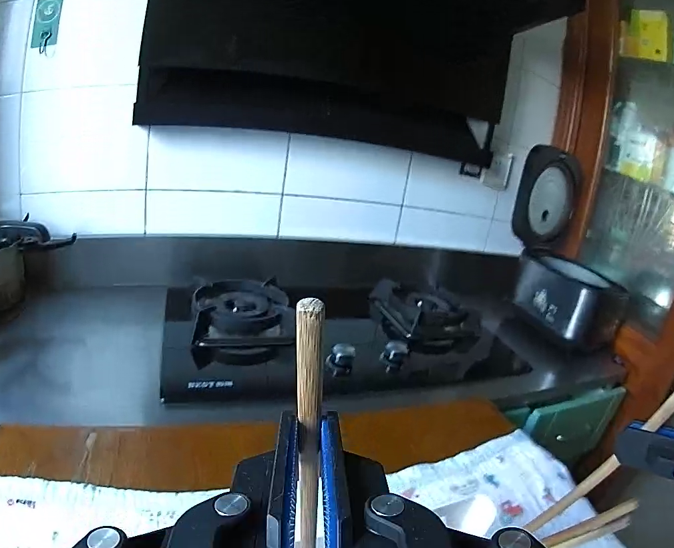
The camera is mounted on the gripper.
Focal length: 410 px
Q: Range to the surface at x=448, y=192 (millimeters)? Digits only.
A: 1150
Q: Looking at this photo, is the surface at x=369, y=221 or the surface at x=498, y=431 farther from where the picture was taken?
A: surface at x=369, y=221
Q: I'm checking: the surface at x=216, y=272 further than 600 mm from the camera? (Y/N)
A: Y
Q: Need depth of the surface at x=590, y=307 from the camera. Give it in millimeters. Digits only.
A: 873
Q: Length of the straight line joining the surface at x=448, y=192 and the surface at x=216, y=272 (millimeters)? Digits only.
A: 680
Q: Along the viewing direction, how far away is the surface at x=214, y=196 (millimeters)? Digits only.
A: 948
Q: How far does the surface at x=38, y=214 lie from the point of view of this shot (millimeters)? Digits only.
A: 800
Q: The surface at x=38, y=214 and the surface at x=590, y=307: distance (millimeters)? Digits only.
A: 1360
